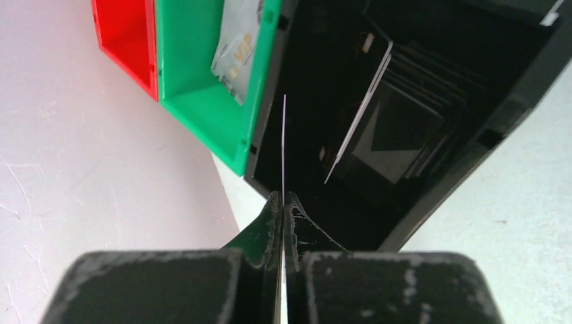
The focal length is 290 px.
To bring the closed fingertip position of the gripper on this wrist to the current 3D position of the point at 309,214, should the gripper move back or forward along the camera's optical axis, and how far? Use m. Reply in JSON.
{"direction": "forward", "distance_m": 0.063}

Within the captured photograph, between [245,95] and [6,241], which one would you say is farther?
[6,241]

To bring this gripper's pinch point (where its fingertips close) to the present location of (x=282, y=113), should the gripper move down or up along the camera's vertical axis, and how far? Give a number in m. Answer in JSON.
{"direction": "up", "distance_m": 0.051}

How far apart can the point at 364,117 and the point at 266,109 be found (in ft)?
0.22

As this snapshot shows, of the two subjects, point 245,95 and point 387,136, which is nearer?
point 387,136

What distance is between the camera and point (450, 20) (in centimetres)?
16.1

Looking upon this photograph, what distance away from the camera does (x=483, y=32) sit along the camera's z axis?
0.503ft

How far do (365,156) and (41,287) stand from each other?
36.7 centimetres

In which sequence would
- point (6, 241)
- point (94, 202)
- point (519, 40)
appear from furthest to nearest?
point (94, 202) → point (6, 241) → point (519, 40)

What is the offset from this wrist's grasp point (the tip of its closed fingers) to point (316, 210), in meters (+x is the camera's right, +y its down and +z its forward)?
(0.023, 0.017, 0.068)

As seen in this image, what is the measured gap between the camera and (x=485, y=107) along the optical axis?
0.520 feet

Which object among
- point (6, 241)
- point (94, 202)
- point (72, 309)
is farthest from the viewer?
point (94, 202)

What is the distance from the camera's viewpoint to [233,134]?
0.826 feet

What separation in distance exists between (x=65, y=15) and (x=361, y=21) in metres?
0.34

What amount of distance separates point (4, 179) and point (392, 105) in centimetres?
37.3

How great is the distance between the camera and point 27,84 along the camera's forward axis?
304 mm

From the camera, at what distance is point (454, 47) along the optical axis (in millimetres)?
162

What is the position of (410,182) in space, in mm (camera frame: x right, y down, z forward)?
(84, 13, 198)

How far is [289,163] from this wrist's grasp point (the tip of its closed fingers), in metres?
0.09

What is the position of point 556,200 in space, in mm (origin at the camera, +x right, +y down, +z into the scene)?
(160, 22, 171)

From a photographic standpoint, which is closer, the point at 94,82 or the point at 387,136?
the point at 387,136

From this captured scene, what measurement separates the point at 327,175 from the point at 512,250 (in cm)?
13.8

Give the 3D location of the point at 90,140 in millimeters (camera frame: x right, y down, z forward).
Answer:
(-237, -28, 345)

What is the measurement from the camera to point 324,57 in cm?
18.7

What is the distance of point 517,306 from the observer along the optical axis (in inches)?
8.29

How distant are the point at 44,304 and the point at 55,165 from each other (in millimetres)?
152

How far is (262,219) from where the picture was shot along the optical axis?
103mm
